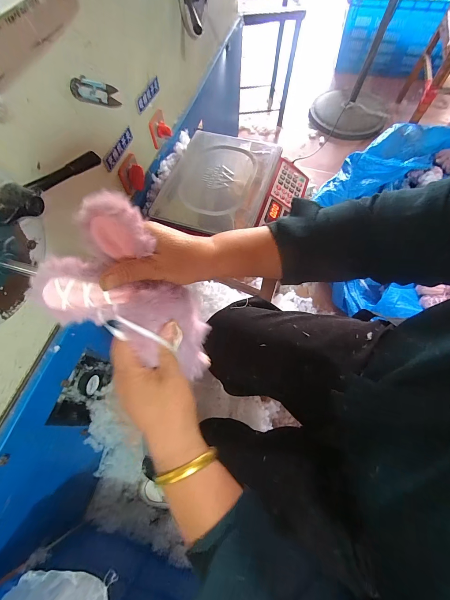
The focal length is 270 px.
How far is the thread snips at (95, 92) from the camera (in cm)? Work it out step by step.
Edges: (69, 85), (121, 103)
True size ≈ 8.6 cm
Apparent size = √((121 − 69)² + (103 − 85)²) = 55 px
Distance = focal length × true size ÷ apparent size = 270 × 8.6 ÷ 55 = 42.2 cm
